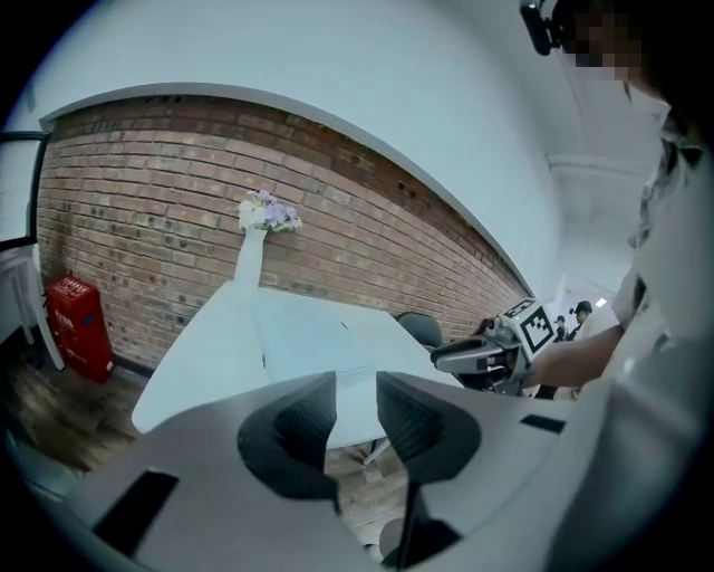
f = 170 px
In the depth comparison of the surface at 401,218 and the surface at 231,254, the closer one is the surface at 231,254.
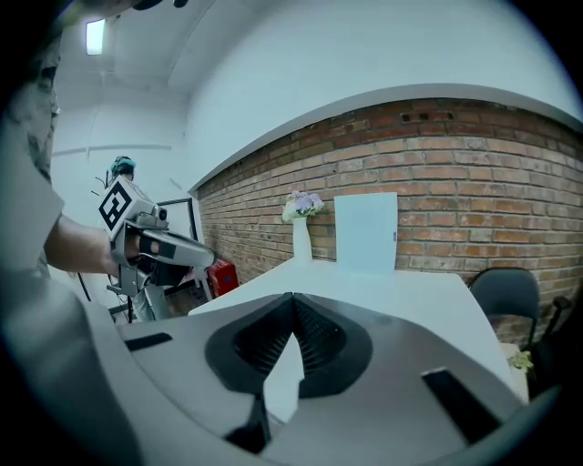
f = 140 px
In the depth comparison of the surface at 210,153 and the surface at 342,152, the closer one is the surface at 342,152.
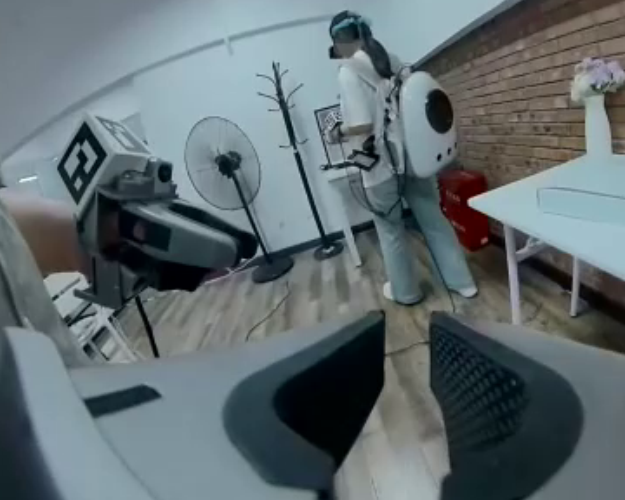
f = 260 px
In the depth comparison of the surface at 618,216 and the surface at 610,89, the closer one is the surface at 618,216.
